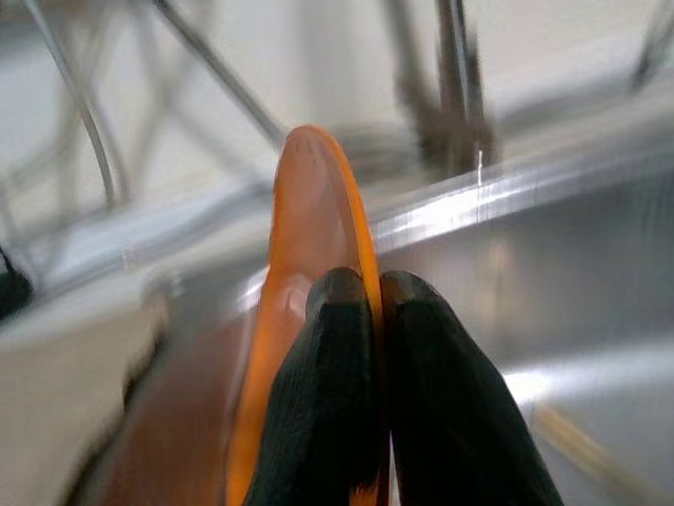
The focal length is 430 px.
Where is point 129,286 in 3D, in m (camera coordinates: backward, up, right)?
(-0.346, -0.031, -0.172)

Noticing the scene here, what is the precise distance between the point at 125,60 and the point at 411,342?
0.334 meters

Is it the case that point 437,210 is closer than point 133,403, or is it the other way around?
point 133,403

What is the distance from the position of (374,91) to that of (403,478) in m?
0.326

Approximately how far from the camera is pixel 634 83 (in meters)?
0.346

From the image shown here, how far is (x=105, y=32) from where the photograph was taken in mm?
300

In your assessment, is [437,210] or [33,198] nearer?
[437,210]

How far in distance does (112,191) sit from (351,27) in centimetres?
24.0

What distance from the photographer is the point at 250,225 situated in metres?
0.367

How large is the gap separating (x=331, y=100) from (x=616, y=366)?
1.041ft

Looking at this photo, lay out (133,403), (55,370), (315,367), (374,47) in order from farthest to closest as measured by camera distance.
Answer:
(374,47), (55,370), (133,403), (315,367)

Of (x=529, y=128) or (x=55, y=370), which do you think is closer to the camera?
(x=55, y=370)

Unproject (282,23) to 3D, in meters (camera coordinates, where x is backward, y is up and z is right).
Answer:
(-0.315, 0.168, -0.041)

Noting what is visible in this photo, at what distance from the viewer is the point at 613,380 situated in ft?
1.113

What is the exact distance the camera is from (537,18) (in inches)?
12.84

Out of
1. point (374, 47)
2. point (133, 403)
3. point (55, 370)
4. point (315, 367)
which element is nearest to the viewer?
point (315, 367)

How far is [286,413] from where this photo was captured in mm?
60

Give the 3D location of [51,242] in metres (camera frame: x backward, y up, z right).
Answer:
(-0.373, 0.005, -0.256)

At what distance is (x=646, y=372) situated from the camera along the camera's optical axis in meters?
0.336

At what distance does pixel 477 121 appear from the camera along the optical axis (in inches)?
11.57

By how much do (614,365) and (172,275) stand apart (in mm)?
365

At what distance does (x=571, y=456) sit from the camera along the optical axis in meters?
0.314

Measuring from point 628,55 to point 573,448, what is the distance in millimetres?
319
